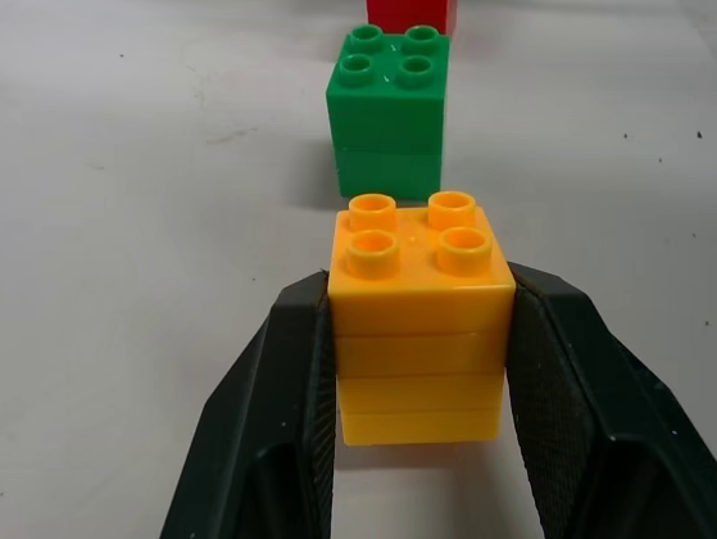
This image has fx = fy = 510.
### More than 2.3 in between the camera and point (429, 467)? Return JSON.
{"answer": true}

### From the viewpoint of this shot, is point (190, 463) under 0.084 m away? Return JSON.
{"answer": true}

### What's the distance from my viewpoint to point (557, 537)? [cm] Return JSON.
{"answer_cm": 7.0}

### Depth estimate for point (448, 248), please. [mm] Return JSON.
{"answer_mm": 85}

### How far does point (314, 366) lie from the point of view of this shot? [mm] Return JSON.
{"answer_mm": 68}

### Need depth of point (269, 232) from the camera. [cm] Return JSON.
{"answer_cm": 15.0}

